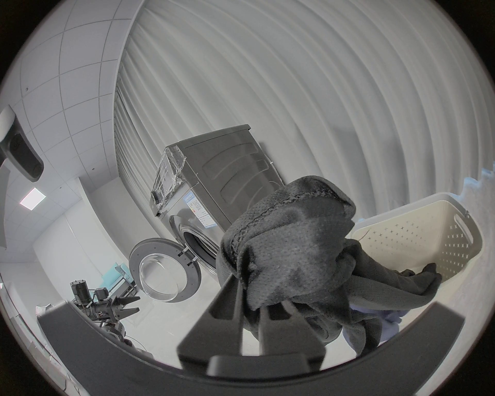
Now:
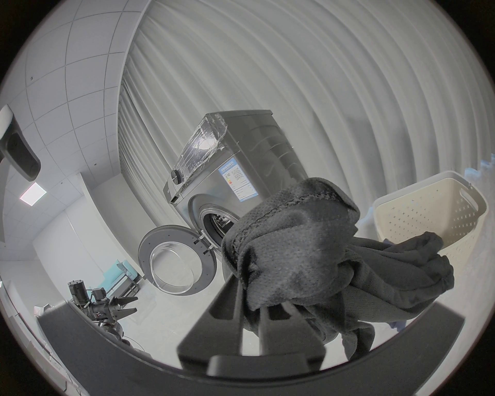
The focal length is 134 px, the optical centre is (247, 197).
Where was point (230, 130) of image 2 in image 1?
[189, 161]
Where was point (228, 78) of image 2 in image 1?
[211, 89]
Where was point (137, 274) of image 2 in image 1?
[133, 279]
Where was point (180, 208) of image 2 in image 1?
[164, 223]
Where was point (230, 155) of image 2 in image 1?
[189, 188]
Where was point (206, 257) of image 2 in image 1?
[189, 268]
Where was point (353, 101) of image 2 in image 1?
[338, 110]
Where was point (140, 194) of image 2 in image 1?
[138, 199]
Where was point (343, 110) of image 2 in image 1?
[328, 120]
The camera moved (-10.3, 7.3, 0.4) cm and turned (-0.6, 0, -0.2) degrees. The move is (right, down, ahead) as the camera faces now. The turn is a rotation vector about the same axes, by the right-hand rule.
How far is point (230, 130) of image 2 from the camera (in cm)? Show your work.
Match in image 1: (189, 161)
Lens distortion: too large to triangulate
Estimated depth ≈ 31.5 cm
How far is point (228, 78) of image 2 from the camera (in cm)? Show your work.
Match in image 1: (211, 89)
Lens distortion: too large to triangulate
Estimated depth ≈ 67.0 cm
